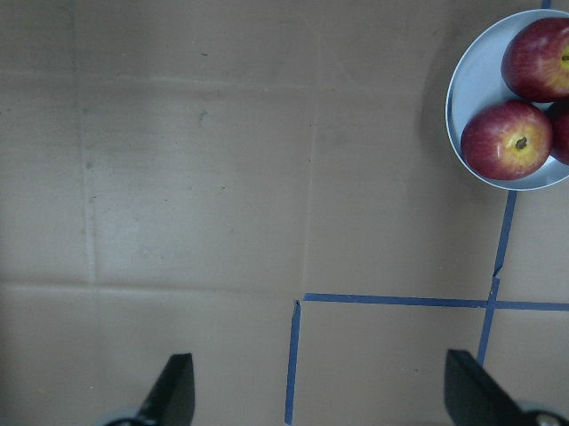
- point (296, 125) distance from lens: 0.447 meters
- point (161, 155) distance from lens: 0.452 meters
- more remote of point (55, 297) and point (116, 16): point (55, 297)
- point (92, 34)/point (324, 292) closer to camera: point (92, 34)
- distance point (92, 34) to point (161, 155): 0.138 meters
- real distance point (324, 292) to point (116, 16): 0.376 meters
